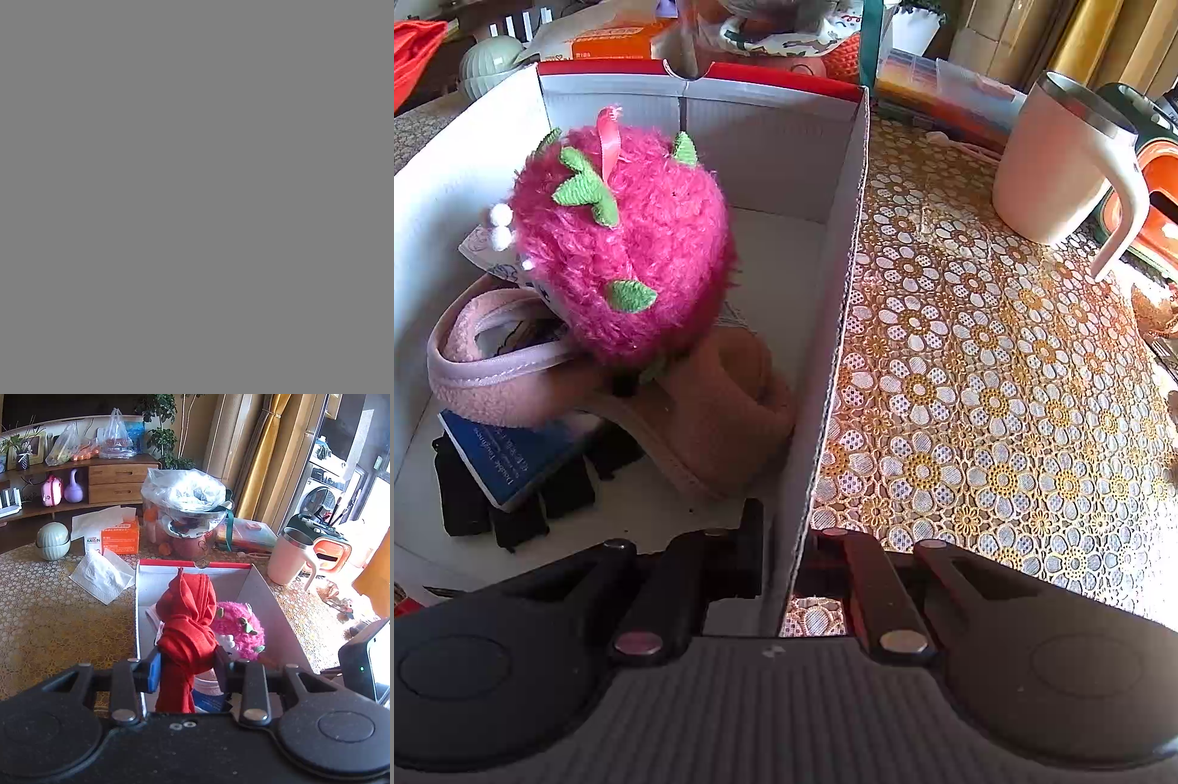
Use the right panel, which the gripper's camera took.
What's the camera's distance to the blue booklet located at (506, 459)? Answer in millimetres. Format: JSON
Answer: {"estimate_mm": 153}
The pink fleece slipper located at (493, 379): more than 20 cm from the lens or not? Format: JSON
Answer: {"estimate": false}
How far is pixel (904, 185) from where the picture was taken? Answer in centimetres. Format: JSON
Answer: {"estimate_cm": 32.5}
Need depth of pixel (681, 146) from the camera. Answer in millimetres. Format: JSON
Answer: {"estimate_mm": 128}
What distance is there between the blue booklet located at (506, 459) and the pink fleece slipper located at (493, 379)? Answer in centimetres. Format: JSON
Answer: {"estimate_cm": 4.5}
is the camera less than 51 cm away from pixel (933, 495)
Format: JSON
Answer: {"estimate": true}
